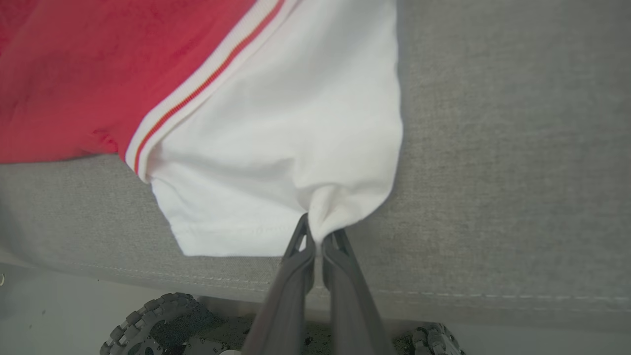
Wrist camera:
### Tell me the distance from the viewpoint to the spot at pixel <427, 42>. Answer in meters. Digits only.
0.083

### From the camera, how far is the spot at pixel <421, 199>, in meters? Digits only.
0.098

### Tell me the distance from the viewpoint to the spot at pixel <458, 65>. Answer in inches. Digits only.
3.2

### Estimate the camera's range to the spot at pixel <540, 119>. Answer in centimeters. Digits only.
8.0

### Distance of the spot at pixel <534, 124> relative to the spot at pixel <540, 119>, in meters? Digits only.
0.002

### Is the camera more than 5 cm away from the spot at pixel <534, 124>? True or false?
true

